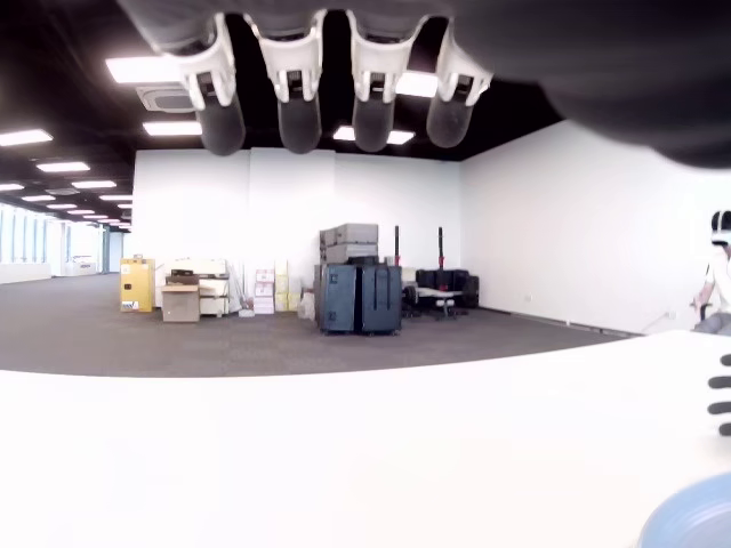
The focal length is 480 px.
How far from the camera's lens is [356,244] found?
548.8 cm
